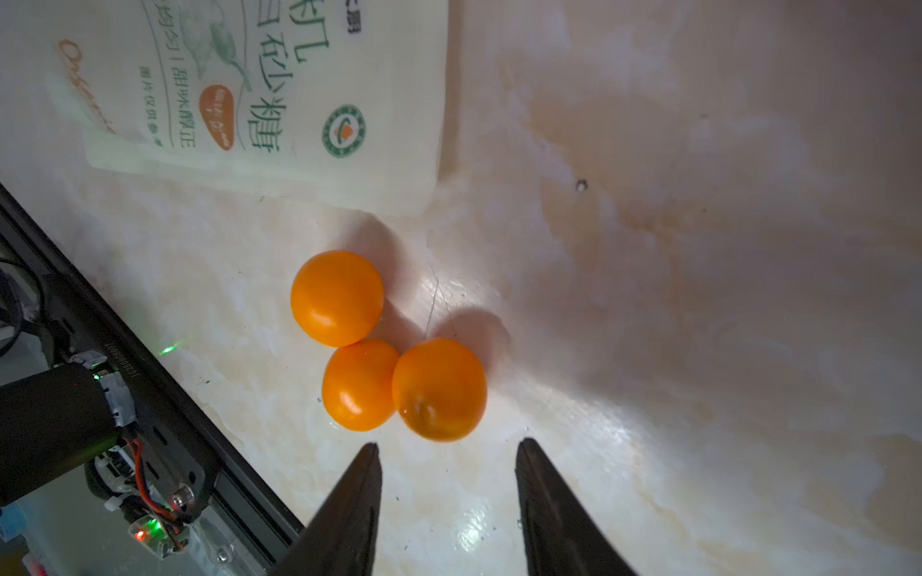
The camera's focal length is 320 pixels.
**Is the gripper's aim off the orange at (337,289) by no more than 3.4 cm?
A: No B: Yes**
A

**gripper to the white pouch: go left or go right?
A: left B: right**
A

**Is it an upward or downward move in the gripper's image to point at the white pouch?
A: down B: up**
B

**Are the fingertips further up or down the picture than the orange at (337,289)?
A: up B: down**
B

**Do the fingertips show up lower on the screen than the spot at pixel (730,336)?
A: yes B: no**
A

